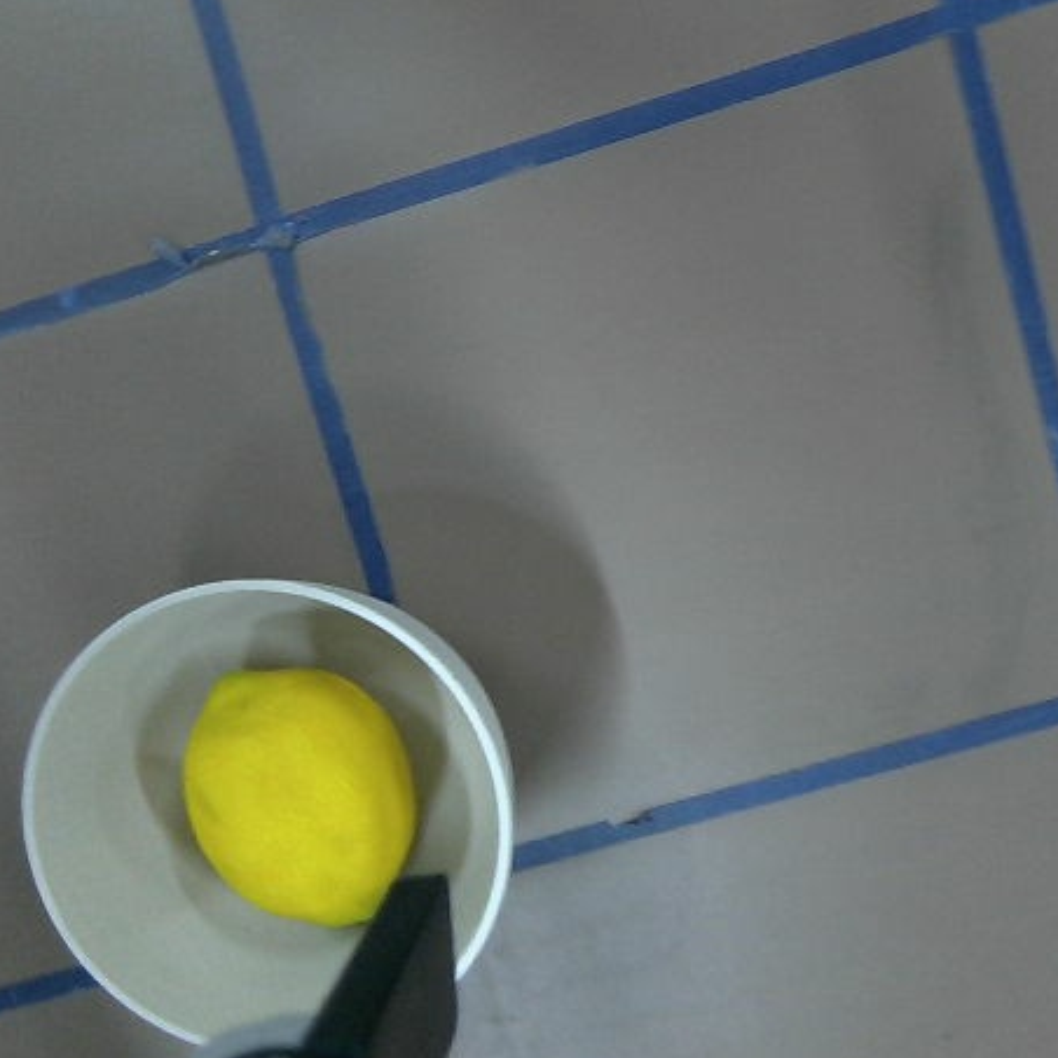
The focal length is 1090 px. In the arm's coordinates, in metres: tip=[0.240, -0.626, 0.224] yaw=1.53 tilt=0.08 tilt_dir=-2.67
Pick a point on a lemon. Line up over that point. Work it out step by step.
Lemon: pixel (298, 785)
Spot straight below the gripper: (759, 645)
Offset right in the image ≈ -0.151 m
Offset up in the image ≈ -0.036 m
Image right, in the arm's axes = (cos(yaw), sin(yaw)) = (cos(1.53), sin(1.53)) = (0.041, 0.999)
Image up, in the arm's axes = (-sin(yaw), cos(yaw)) = (-0.999, 0.041)
Move = offset right × image right + offset up × image up = -0.151 × (0.041, 0.999) + (-0.036) × (-0.999, 0.041) = (0.030, -0.152) m
New position = tip + move = (0.240, -0.626) + (0.030, -0.152) = (0.270, -0.778) m
Length of the move = √(0.030² + (-0.152)²) = 0.155 m
Lined up to begin with (within 0.02 m)? 0.155 ≥ 0.02, so no
